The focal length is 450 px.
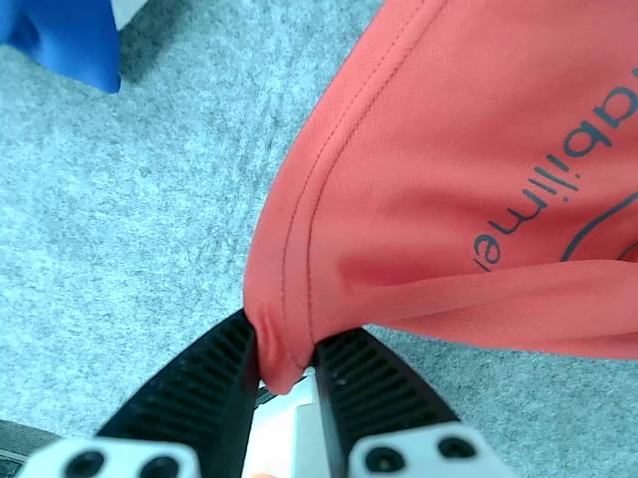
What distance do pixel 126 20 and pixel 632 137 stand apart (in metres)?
0.175

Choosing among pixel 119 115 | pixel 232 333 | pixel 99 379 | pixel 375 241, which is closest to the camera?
pixel 232 333

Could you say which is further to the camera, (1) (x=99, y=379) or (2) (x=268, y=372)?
(1) (x=99, y=379)

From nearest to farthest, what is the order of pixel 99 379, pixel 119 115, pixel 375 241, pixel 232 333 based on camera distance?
pixel 232 333 < pixel 375 241 < pixel 119 115 < pixel 99 379

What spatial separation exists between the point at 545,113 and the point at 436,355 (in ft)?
0.385

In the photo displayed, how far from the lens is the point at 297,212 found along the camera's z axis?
13.2 cm

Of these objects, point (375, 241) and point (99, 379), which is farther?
point (99, 379)

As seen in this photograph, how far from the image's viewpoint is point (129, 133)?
0.174 metres

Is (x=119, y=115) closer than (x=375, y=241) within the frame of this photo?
No

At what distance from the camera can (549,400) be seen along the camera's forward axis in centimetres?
22.4

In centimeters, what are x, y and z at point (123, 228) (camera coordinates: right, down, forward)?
(-7.7, -0.2, 19.0)

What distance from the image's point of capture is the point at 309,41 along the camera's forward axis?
0.526ft

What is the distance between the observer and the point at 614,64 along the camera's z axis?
0.141 meters

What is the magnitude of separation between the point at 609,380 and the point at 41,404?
282 millimetres

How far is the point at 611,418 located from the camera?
23.0 centimetres

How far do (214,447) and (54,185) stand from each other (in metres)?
0.144

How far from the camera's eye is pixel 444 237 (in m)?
0.149

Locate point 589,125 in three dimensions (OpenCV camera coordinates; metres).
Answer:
(0.092, -0.035, 0.148)

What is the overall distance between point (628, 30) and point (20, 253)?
0.239 m

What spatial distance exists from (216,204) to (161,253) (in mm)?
34

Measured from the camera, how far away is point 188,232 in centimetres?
19.0

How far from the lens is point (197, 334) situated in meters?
0.212

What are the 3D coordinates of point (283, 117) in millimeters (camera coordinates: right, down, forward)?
(-9, -44, 171)
